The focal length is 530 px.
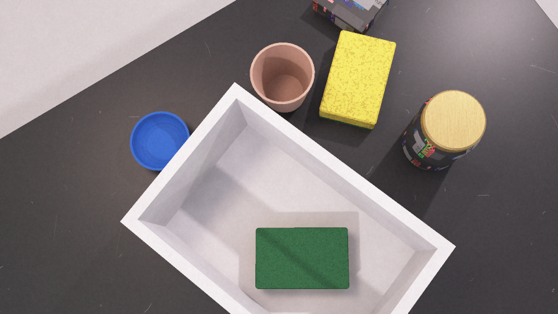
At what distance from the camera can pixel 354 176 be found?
1.904 feet

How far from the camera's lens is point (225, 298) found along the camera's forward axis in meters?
0.56

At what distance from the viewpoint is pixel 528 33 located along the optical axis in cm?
72.7

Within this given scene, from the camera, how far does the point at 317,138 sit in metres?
0.71

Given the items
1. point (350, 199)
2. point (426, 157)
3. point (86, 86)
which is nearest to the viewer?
point (426, 157)

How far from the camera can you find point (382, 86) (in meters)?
0.69

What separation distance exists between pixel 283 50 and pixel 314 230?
0.748 ft

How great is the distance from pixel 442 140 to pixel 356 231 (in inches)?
6.75

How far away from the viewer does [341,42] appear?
702mm

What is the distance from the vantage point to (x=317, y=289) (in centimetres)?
67.3

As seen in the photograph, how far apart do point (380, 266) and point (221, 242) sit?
205mm

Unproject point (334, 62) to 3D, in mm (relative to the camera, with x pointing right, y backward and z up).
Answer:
(72, -697, 123)

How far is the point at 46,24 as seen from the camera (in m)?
1.68

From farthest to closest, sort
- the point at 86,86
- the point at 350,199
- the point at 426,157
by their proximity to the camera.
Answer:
the point at 86,86, the point at 350,199, the point at 426,157

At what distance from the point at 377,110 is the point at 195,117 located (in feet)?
0.80

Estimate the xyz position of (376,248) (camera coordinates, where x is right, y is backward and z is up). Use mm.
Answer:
(124, -679, -116)

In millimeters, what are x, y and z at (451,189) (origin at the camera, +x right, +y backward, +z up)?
(223, -691, -42)

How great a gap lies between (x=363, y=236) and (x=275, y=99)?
0.21 m

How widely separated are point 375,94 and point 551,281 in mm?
318

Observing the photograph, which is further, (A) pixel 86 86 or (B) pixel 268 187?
(A) pixel 86 86

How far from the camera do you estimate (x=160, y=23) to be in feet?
5.45

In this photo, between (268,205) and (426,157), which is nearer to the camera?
(426,157)
